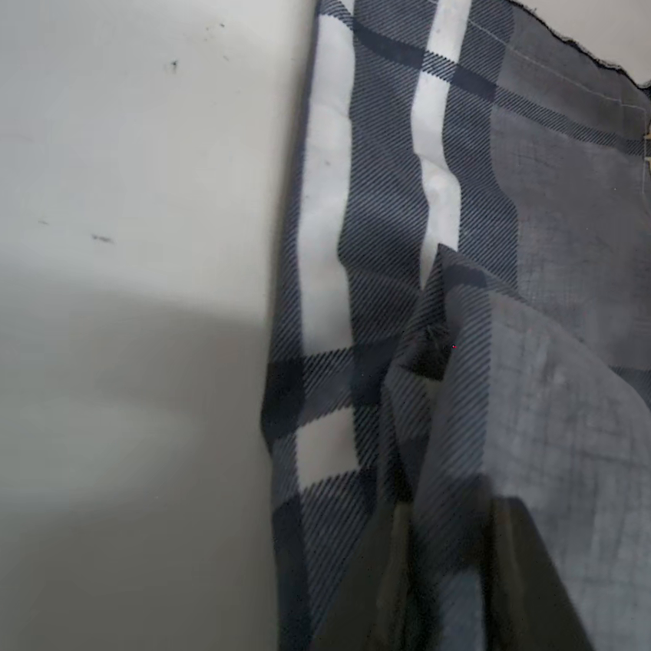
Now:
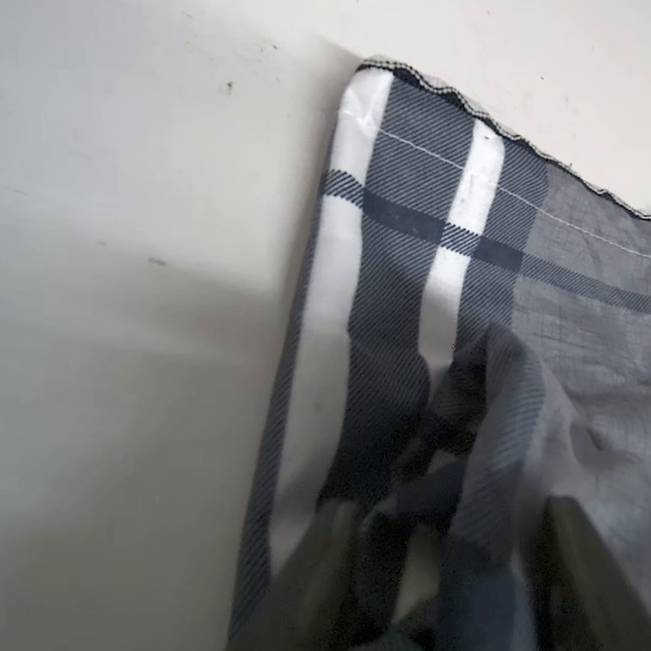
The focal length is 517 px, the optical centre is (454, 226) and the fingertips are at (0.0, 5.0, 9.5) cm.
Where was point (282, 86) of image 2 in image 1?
[233, 61]
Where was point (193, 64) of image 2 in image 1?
[139, 45]
